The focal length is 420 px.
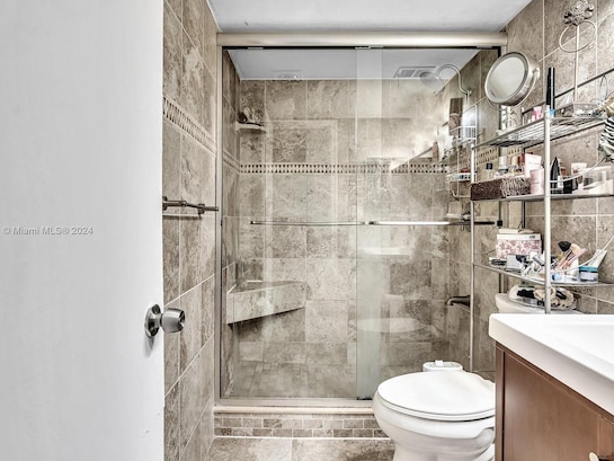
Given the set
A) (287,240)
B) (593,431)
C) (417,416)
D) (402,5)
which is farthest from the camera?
(287,240)

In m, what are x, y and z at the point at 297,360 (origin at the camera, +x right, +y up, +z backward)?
(-0.05, -0.76, -2.46)

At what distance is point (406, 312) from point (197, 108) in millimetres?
1559

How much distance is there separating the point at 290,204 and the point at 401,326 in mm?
953

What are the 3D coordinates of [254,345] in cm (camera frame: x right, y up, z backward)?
(-31, -68, -248)

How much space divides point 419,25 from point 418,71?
9.3 inches

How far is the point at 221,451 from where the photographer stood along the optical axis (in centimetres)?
212

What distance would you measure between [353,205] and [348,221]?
9 centimetres

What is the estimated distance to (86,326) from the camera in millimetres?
498

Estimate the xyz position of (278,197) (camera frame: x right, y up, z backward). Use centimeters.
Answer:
(-16, 19, -244)

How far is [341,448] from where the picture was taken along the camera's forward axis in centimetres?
215

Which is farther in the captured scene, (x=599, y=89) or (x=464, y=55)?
(x=464, y=55)

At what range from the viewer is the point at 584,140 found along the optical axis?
5.36ft

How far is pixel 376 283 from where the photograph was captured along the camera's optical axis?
94.3 inches

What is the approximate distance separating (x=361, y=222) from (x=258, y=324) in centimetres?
86

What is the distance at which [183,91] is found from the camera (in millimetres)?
1655

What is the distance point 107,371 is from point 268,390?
200 cm

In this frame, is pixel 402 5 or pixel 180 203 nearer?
pixel 180 203

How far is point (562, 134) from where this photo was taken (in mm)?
1711

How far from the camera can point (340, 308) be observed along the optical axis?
247cm

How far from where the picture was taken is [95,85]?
51 cm

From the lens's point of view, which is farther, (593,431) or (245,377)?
(245,377)

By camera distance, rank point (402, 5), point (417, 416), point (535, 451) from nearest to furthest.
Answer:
point (535, 451) < point (417, 416) < point (402, 5)
